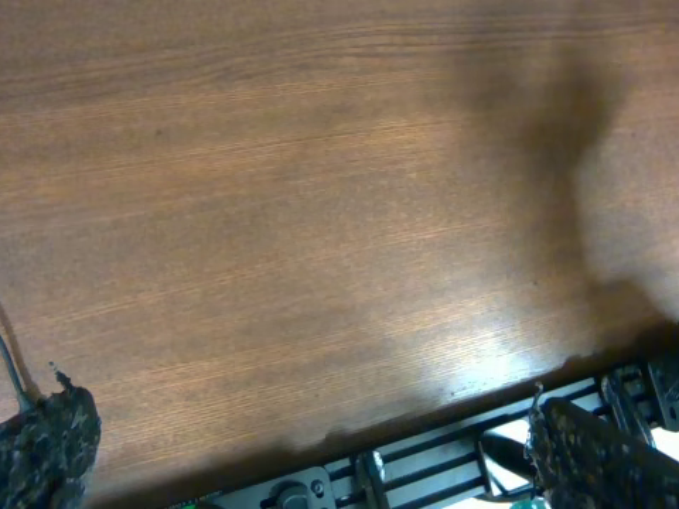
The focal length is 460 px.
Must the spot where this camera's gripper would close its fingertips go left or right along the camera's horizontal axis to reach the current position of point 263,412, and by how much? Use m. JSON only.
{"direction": "left", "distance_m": 0.056}

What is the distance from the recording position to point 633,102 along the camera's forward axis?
0.490 m

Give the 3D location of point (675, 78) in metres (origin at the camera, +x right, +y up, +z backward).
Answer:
(0.368, 0.193, -0.509)

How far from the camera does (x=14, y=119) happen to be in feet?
1.132

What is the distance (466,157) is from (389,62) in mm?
114

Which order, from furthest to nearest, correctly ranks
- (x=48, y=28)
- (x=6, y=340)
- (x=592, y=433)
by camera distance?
(x=48, y=28), (x=6, y=340), (x=592, y=433)

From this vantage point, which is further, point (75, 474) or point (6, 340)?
point (6, 340)

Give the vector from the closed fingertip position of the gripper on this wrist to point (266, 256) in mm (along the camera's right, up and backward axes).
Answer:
(-56, 32, -281)

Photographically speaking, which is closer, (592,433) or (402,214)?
(592,433)

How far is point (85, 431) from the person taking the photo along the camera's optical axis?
0.088 m

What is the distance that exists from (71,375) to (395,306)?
258 millimetres

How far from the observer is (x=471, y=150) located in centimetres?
43.5

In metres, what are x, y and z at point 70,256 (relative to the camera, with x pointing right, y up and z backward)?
(-0.205, -0.002, -0.341)

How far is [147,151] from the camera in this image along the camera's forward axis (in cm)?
36.5

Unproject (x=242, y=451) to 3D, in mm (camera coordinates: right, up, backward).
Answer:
(-75, -152, -351)

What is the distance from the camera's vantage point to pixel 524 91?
460 mm

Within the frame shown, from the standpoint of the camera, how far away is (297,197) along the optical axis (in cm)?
39.0

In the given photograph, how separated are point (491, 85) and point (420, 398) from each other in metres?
0.304

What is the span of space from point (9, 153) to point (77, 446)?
1.134 ft

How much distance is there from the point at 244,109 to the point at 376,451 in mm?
303

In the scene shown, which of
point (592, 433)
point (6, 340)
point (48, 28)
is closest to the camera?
point (592, 433)

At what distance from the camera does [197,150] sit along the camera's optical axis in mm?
375

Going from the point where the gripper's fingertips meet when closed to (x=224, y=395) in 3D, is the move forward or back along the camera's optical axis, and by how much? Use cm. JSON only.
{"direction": "forward", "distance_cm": 25.8}

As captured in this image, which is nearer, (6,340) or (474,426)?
(6,340)

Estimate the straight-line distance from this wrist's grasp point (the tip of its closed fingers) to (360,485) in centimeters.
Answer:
30.7

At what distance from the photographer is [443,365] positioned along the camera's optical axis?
399mm

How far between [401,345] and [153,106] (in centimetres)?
28.7
